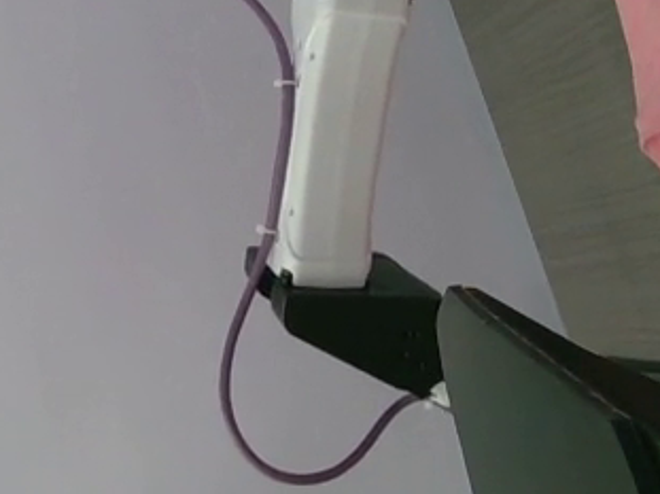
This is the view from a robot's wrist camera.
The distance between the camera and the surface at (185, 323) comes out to 903 mm.
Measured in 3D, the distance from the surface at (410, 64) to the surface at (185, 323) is 395 mm.
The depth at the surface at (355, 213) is 497 mm.
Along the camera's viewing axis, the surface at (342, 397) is 950 mm out.
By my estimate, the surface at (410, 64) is 978 mm from the camera.
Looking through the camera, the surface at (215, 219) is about 919 mm away.
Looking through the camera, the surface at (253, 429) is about 919 mm away.
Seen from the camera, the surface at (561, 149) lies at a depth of 866 mm.
